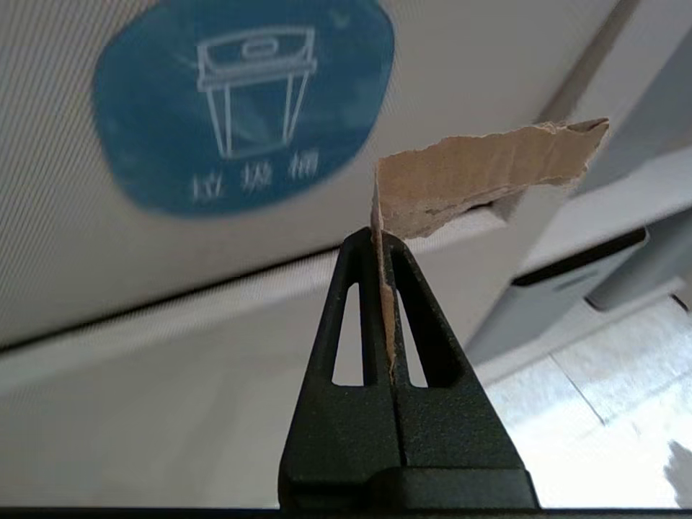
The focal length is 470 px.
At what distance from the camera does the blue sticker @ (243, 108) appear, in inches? ~6.0 inches
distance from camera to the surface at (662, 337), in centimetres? ~98.7 centimetres
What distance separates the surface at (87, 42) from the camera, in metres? ~0.111 metres
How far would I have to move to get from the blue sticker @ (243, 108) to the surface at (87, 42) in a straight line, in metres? ~0.049 metres
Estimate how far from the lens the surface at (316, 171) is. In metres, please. ~0.195 metres
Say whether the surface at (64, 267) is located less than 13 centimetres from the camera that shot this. no
